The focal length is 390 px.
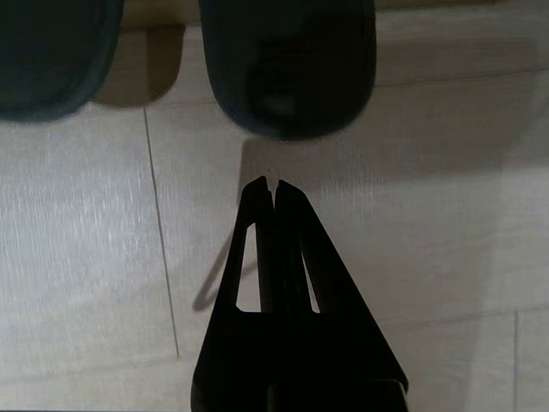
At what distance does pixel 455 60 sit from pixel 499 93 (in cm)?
4.3

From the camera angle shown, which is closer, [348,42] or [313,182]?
[348,42]

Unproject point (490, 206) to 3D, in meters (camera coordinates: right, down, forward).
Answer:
(0.167, 0.001, 0.316)

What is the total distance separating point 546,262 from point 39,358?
15.89 inches

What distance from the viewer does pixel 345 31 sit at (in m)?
0.165

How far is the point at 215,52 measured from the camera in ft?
0.539

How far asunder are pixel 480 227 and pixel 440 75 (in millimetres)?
121

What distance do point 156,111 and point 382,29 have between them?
0.558 feet

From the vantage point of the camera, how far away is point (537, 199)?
32.1 cm

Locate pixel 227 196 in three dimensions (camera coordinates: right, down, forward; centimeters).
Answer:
(-3.5, -0.7, 28.2)

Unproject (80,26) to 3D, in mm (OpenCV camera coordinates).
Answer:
(-85, -78, 163)

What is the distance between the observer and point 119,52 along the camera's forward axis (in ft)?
0.837

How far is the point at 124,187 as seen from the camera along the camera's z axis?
0.270 metres

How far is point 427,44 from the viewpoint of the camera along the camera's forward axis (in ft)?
0.950

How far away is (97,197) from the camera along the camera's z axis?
0.268 metres

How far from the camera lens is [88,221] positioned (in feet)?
0.883

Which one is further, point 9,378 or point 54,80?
point 9,378

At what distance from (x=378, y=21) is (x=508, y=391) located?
0.315 m

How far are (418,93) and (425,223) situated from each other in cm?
9.7

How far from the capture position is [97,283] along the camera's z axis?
0.908ft
